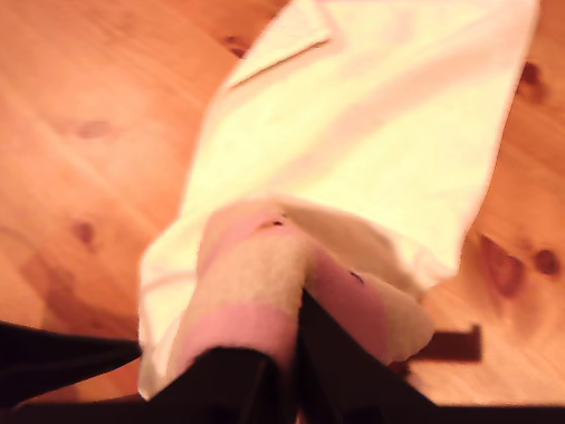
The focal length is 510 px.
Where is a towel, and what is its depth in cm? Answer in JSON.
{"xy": [344, 162], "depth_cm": 35.5}
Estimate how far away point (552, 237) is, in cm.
31.4
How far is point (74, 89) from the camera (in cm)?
42.2
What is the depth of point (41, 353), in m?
0.258
